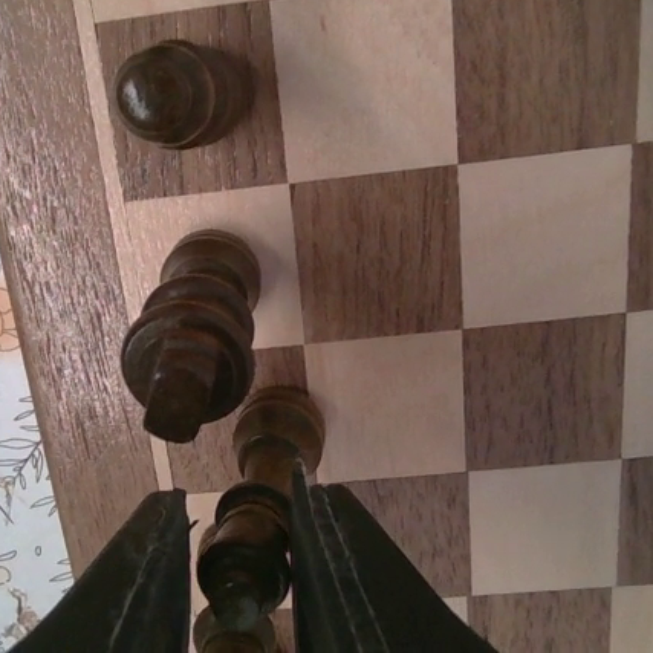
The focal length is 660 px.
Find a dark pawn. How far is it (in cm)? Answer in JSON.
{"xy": [181, 87], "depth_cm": 7.4}
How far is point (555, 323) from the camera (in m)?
0.121
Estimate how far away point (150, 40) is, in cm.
11.1
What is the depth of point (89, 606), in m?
0.061
